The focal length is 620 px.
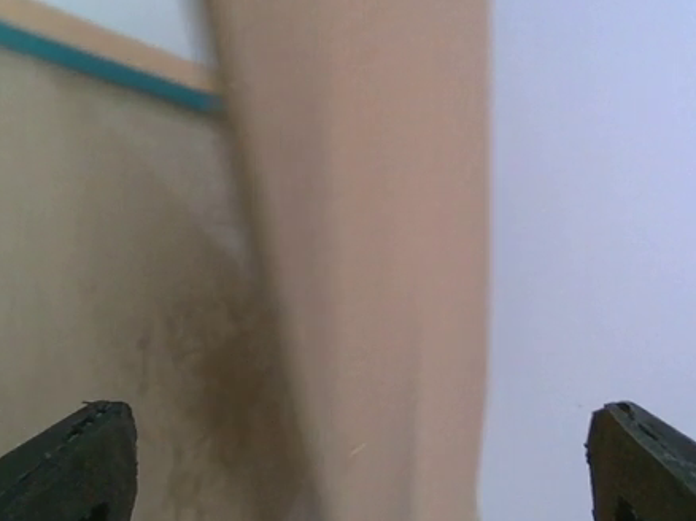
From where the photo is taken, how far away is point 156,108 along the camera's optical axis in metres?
0.309

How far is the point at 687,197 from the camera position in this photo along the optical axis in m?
0.482

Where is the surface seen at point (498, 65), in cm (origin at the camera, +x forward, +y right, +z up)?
(54.9, 13.5, 17.5)

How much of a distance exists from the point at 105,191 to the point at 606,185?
401mm

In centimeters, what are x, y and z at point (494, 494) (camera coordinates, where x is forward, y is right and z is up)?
(58.4, 13.6, -21.6)

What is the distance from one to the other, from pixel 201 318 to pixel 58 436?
23.9 cm

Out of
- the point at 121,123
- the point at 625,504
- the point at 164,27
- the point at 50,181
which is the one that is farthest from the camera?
the point at 164,27

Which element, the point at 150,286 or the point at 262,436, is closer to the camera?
the point at 150,286

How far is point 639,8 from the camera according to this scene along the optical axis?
0.487 m

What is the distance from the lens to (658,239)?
1.624 feet

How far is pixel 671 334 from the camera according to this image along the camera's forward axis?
19.56 inches

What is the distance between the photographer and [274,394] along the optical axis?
0.360 meters

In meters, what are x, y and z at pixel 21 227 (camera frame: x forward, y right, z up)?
(0.241, -0.127, 0.013)

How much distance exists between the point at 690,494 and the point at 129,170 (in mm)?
270

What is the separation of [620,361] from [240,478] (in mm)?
341

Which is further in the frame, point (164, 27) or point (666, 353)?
point (666, 353)

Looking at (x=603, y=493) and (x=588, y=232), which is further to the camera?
(x=588, y=232)

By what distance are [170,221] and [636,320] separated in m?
0.387

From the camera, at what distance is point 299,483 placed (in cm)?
36.8

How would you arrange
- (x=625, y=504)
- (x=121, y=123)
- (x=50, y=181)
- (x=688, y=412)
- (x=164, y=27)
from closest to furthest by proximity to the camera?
(x=625, y=504), (x=50, y=181), (x=121, y=123), (x=164, y=27), (x=688, y=412)

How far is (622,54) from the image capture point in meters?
0.496

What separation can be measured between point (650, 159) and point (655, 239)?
0.211ft

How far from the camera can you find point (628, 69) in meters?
0.495
